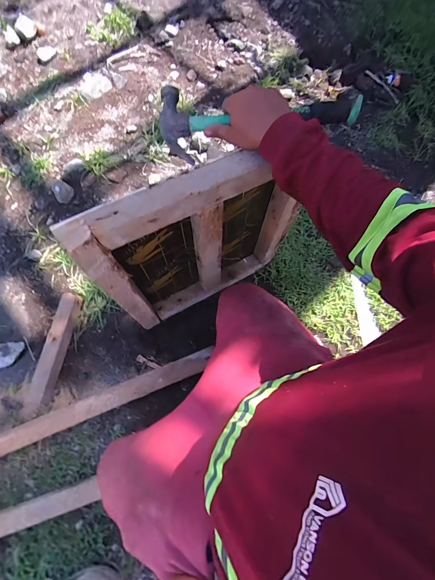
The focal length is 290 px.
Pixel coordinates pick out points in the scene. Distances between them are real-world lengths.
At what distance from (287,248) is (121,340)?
0.60 meters

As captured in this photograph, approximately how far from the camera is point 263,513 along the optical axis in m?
0.23

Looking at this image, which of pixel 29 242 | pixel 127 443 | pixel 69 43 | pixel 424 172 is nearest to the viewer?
pixel 127 443

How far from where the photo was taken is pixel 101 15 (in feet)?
4.48

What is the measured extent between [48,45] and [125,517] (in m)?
1.79

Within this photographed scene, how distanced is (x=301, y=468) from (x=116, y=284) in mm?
436

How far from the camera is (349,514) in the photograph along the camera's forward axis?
171 millimetres

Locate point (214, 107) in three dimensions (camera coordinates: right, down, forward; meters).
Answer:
(-0.013, -0.779, 1.257)

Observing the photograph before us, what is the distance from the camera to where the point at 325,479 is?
0.20m

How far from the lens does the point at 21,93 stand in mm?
1260

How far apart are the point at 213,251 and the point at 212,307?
0.28 metres

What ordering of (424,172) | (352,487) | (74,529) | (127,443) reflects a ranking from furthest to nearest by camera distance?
1. (424,172)
2. (74,529)
3. (127,443)
4. (352,487)

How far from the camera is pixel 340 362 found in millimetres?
330

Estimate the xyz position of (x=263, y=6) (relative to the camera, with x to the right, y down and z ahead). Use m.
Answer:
(0.221, -1.376, 1.428)

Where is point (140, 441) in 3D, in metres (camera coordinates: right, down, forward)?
(-0.157, 0.310, 0.603)

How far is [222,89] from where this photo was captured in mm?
1317

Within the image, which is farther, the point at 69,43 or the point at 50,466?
the point at 69,43

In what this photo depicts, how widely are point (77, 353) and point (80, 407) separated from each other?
19.5 cm

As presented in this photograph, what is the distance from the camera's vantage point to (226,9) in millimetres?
1413

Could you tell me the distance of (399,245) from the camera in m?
0.35

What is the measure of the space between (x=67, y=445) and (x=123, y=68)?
147.8 cm

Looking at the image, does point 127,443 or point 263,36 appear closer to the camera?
point 127,443
